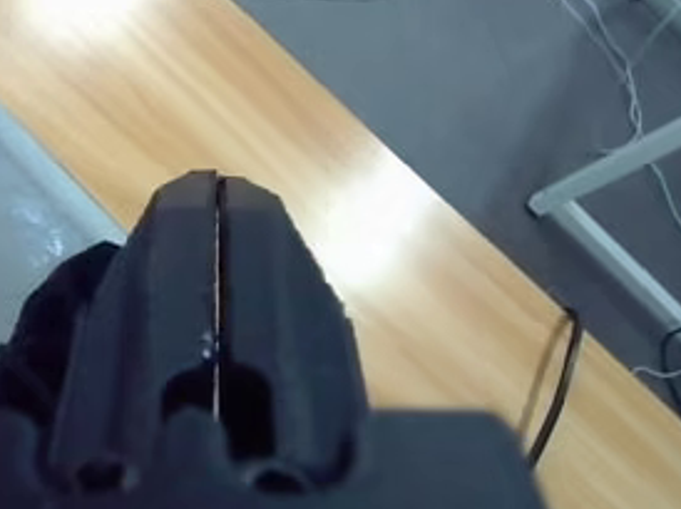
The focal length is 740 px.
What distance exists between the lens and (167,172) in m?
0.403

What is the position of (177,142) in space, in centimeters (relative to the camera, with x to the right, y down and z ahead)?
(-9.3, -6.5, 41.6)

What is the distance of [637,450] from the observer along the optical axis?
54.0cm

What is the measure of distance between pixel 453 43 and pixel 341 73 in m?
0.437

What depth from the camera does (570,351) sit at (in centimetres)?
53.2

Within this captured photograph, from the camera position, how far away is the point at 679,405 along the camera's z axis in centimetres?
191.0

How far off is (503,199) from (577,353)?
1367mm

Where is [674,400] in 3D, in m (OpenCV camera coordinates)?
(0.758, 0.339, 1.912)

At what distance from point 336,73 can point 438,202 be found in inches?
49.10

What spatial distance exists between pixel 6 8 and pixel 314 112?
0.205 metres

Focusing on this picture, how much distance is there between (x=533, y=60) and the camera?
2.210 metres

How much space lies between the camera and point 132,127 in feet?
1.316

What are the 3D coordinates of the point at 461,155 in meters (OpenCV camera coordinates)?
(0.279, -0.238, 1.849)

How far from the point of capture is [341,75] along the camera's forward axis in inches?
67.91

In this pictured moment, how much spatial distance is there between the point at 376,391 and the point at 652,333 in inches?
67.69

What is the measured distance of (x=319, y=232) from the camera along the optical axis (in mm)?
453

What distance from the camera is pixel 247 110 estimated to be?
0.458 m

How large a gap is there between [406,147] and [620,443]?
50.04 inches
